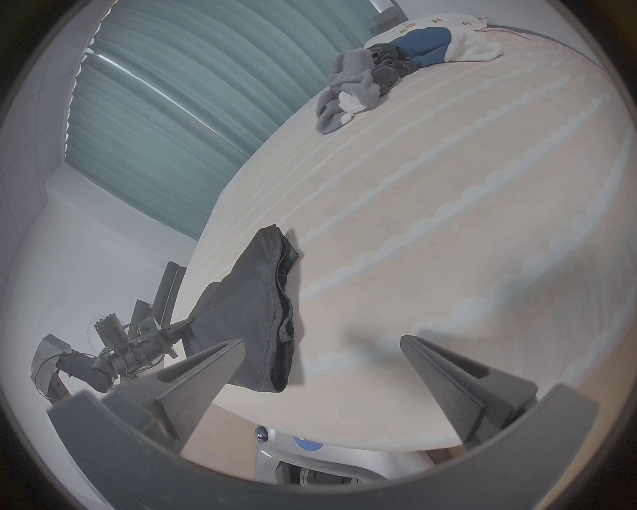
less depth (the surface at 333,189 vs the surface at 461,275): surface at 461,275
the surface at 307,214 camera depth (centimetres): 25.0
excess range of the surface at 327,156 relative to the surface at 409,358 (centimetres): 21.8
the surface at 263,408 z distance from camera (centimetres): 15.0
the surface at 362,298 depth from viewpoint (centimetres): 14.0
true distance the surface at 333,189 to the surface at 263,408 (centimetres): 29.2
